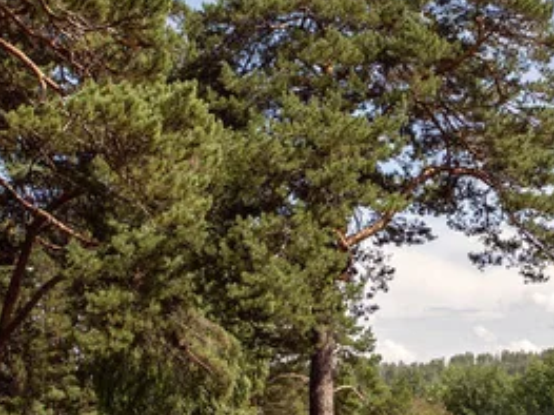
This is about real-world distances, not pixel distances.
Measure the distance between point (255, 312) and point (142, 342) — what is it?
3.27m

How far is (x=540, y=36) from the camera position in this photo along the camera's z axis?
27.3 m

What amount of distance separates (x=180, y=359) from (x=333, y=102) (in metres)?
8.49

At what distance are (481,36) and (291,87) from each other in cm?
650

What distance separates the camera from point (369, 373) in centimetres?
4078

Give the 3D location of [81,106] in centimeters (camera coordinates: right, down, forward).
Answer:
(-344, -180, 1591)

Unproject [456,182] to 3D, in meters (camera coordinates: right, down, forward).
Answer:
(6.18, -0.88, 29.69)

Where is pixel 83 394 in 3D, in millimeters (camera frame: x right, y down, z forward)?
(-12652, 12349, 59287)

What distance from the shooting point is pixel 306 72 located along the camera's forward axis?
26913 mm

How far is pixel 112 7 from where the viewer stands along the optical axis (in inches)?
711

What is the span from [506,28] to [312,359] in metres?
12.2

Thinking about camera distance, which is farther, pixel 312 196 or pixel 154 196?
pixel 312 196

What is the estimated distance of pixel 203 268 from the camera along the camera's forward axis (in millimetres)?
24139

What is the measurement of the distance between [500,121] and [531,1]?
12.4ft

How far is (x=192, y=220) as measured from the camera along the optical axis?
19544 mm

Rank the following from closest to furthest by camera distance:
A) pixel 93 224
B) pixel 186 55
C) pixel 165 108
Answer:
pixel 165 108 → pixel 93 224 → pixel 186 55

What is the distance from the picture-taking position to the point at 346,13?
87.4 ft

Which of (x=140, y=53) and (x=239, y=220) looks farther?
(x=239, y=220)

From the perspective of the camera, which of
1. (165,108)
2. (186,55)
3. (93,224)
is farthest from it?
(186,55)

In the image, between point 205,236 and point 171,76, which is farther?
point 171,76

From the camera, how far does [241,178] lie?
78.6ft

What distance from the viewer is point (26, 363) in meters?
40.6

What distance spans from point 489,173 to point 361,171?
5.09 meters
